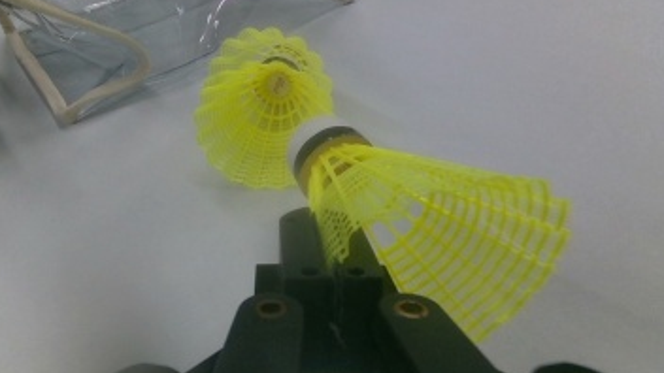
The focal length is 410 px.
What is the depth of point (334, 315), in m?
0.08
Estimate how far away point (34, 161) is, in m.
0.25
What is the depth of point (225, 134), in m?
0.20
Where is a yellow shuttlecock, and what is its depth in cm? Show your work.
Position in the image: (266, 91)
Endpoints: (239, 182), (287, 37)
Size in pixels = √((287 - 239)² + (182 - 37)²) = 153 px
True size ≈ 7.3 cm
Depth = focal length × true size / size in pixels = 410 × 7.3 / 153 = 19.6 cm
